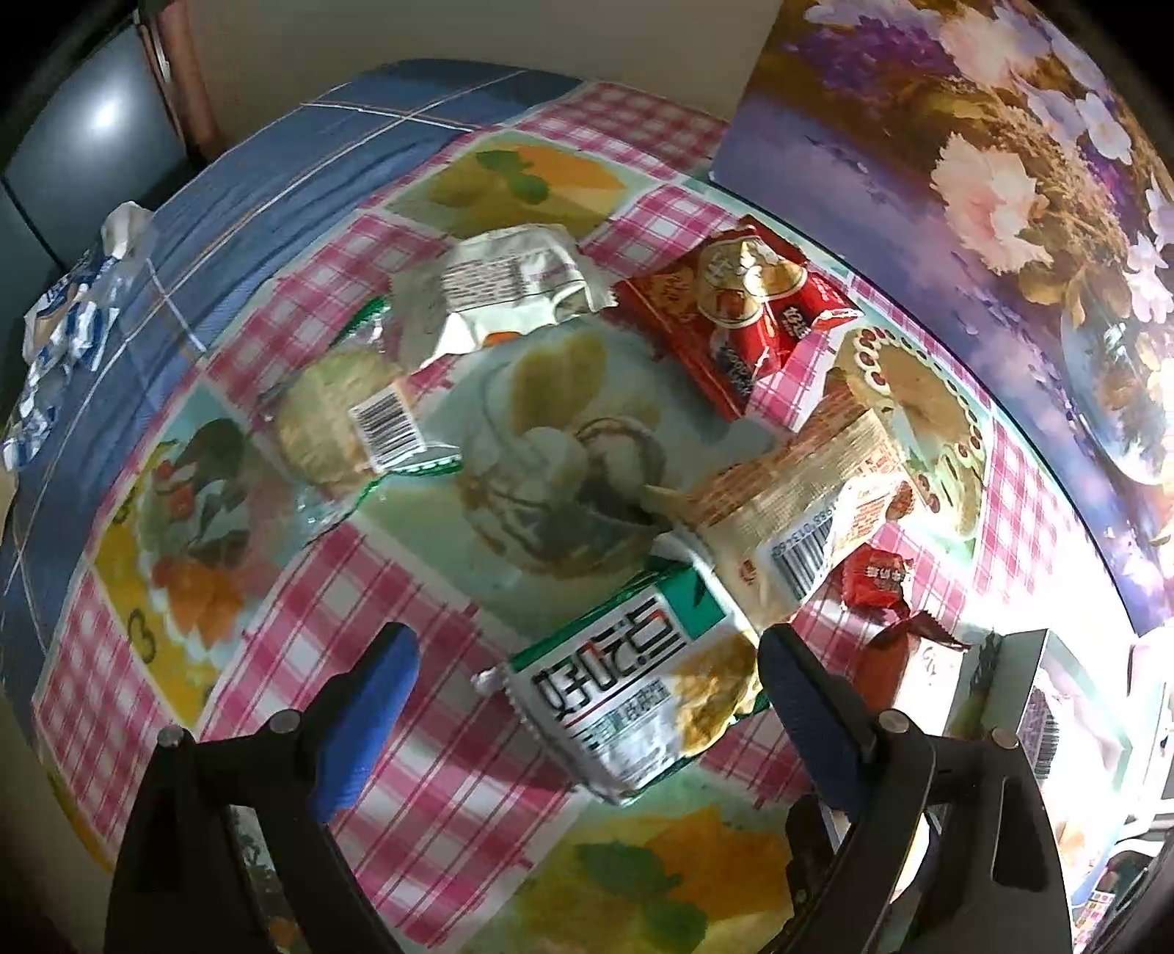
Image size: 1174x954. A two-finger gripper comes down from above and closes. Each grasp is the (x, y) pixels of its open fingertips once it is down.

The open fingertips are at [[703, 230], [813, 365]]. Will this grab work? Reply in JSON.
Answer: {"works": true}

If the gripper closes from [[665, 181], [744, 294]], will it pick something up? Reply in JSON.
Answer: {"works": false, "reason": "finger_hits_object"}

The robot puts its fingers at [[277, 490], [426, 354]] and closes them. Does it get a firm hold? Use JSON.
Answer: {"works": true}

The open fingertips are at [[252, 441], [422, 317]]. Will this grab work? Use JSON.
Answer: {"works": false, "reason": "blocked"}

